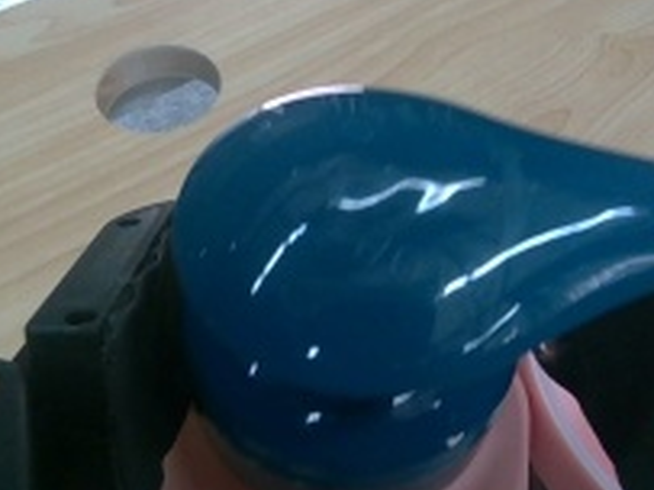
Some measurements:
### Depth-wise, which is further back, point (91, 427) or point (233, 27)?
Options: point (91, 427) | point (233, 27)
point (233, 27)

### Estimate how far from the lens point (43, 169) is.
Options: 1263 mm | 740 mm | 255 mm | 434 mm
255 mm

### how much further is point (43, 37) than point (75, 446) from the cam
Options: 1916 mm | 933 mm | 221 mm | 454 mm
221 mm

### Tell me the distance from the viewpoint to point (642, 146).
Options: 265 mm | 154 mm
265 mm

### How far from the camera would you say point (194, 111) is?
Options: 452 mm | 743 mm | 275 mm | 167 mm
275 mm

